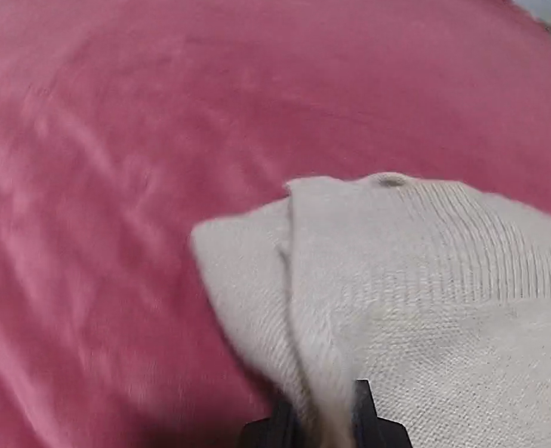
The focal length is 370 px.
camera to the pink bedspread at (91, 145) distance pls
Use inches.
8 in.
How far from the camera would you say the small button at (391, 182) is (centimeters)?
20 cm.
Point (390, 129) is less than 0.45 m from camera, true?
Yes.
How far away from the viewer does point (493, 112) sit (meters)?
0.32 m.
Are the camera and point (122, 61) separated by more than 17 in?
No.
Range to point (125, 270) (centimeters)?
16 cm.
